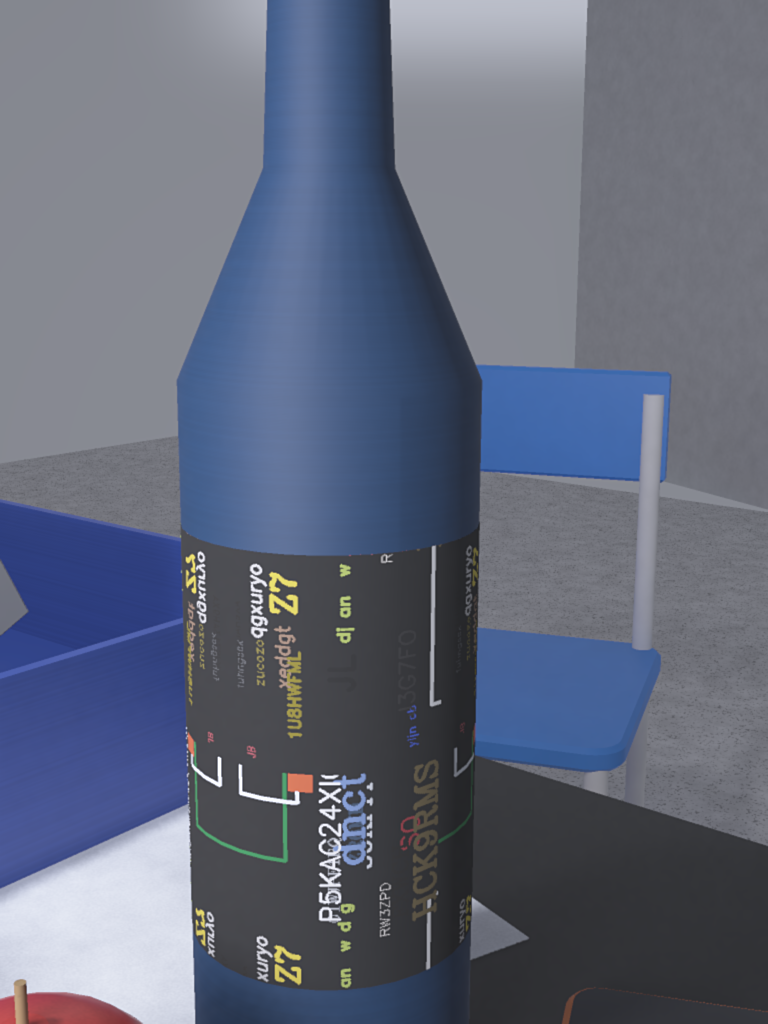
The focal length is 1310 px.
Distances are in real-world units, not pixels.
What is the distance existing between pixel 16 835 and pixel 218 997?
14.5cm

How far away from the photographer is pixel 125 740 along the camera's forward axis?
0.488 metres

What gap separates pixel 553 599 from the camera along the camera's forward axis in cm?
376.0

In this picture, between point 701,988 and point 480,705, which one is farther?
point 480,705

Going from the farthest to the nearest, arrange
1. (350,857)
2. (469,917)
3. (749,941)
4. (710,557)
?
(710,557)
(749,941)
(469,917)
(350,857)

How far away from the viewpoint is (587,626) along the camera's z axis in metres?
3.507

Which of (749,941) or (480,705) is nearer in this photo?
(749,941)

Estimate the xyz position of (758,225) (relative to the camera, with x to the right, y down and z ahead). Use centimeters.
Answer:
(139.5, -106.7, 488.5)

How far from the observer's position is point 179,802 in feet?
1.688

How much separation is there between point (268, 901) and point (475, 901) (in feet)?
0.469

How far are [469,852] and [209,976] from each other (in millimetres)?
74

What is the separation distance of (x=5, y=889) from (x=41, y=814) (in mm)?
27

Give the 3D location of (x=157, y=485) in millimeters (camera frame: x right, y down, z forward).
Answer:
(-930, -109, 5385)

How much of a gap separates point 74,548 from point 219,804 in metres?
0.386

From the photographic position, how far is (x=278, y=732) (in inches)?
12.18

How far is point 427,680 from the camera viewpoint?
31.4 centimetres

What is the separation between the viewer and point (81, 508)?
194.49 inches

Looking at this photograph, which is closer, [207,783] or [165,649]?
[207,783]

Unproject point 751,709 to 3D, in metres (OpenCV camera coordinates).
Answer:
(0.815, 0.438, 2.907)

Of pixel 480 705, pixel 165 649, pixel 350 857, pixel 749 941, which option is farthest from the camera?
pixel 480 705

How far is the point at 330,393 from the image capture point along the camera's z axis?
29.1cm

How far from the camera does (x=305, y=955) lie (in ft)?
1.051

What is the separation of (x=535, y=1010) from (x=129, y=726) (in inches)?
7.33
